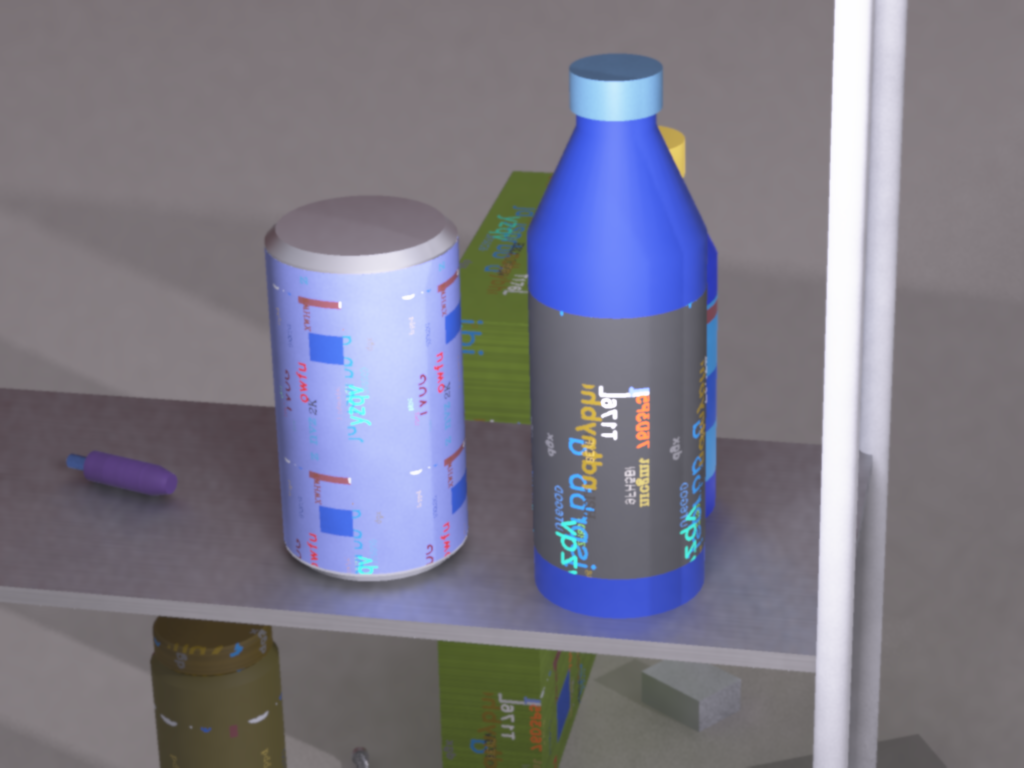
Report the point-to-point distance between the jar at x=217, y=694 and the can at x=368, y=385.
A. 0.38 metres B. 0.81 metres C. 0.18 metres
A.
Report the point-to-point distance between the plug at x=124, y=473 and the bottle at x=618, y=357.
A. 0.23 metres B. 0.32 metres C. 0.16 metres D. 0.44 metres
A.
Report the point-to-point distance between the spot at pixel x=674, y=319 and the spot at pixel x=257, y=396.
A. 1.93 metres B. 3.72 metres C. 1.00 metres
C.
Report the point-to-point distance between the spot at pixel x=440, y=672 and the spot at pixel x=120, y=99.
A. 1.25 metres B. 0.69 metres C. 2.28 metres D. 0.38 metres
A.
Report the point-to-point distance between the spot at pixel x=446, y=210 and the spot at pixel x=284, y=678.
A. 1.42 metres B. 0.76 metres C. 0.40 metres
B.
